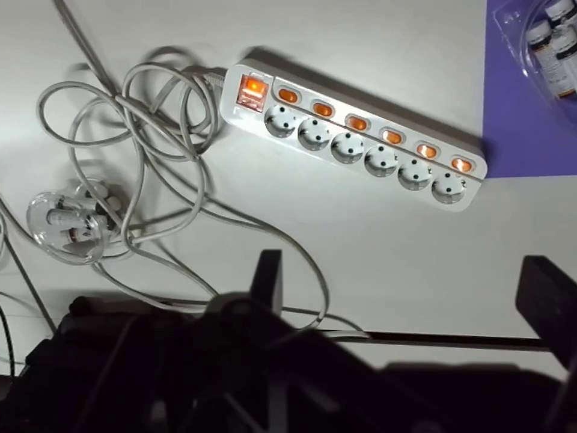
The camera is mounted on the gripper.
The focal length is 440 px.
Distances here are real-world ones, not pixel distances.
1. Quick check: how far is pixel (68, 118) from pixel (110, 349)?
Roughly 0.367 meters in a straight line.
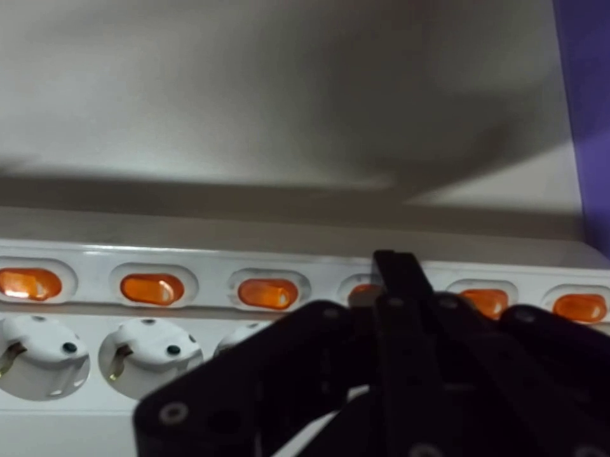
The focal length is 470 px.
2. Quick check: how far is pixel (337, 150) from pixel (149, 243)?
Roughly 0.081 meters in a straight line.
